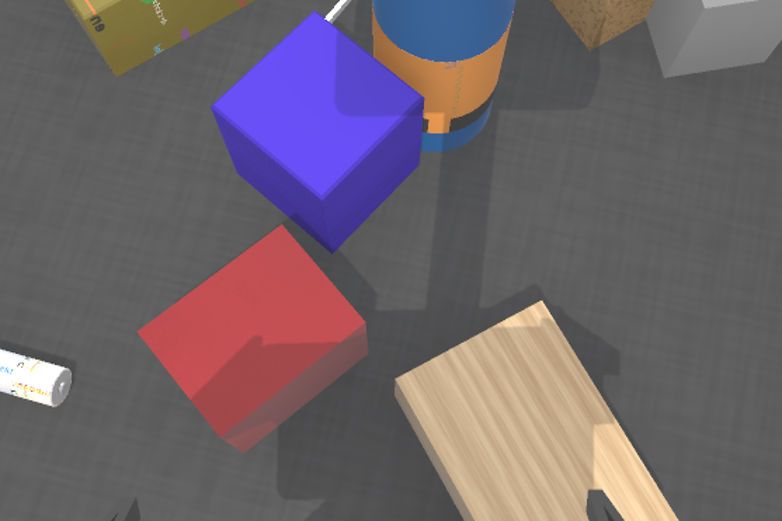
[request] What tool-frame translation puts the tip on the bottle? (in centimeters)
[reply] right 2 cm; up 5 cm; forward 16 cm
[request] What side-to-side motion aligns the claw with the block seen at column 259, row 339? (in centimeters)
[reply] left 4 cm
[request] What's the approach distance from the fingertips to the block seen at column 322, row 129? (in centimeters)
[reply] about 16 cm
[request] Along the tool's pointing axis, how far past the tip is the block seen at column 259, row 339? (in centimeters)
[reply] about 12 cm
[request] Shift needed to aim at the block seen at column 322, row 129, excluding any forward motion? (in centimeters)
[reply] left 2 cm; up 3 cm
